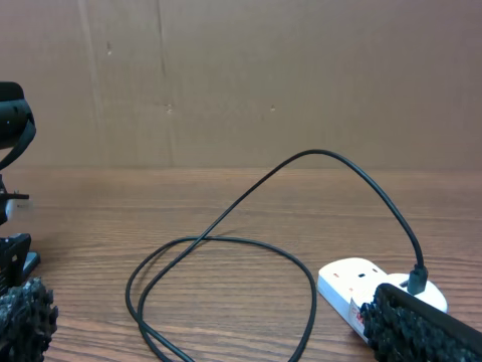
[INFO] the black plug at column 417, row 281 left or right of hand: right
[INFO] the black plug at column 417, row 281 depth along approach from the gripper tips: 125mm
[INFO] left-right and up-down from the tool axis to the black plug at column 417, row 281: 156mm to the right, 104mm down
